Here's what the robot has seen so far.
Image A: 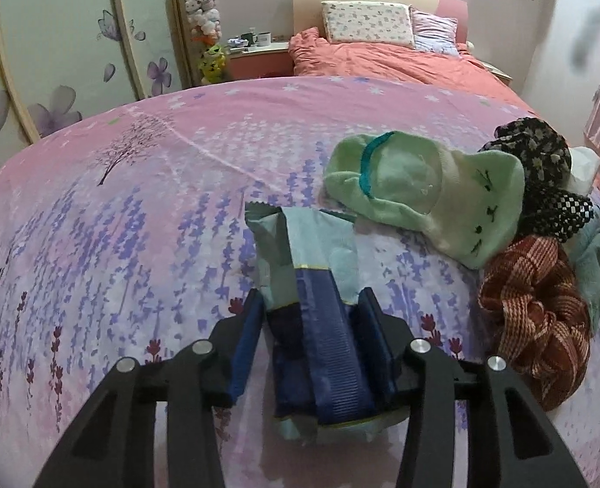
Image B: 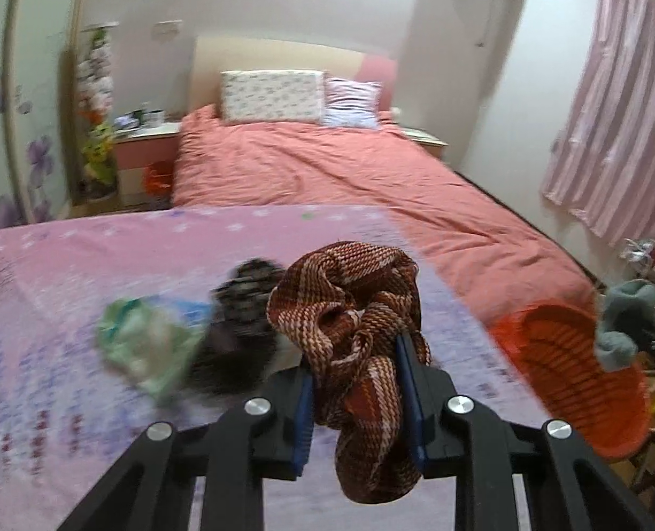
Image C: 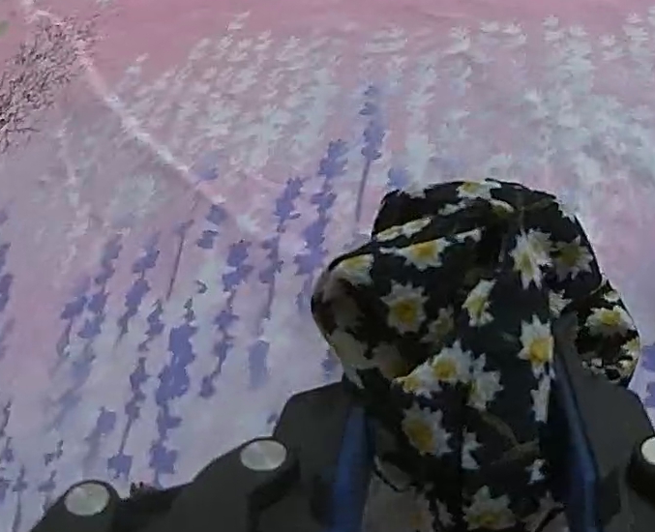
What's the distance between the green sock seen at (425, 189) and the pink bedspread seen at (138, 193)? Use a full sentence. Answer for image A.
The direct distance between the green sock seen at (425, 189) and the pink bedspread seen at (138, 193) works out to 21.4cm.
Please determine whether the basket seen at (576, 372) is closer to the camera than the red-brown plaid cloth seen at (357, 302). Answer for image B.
nope
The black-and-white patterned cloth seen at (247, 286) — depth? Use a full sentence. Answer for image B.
The black-and-white patterned cloth seen at (247, 286) has a depth from the camera of 27.1cm.
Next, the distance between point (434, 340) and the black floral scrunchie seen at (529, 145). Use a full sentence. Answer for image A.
The 3D distance between point (434, 340) and the black floral scrunchie seen at (529, 145) comes to 15.3cm.
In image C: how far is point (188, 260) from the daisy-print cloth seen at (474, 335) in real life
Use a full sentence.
The distance of the daisy-print cloth seen at (474, 335) from point (188, 260) is about 11.4cm.
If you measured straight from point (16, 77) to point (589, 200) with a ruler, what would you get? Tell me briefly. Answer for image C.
The distance from point (16, 77) to point (589, 200) is 30.3cm.
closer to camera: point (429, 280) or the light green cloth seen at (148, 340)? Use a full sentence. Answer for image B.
Of point (429, 280) and the light green cloth seen at (148, 340), the camera is closer to the light green cloth seen at (148, 340).
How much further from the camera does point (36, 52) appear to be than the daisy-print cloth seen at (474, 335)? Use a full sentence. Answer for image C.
Taking the daisy-print cloth seen at (474, 335) as the reference, point (36, 52) is farther away by 21.8cm.
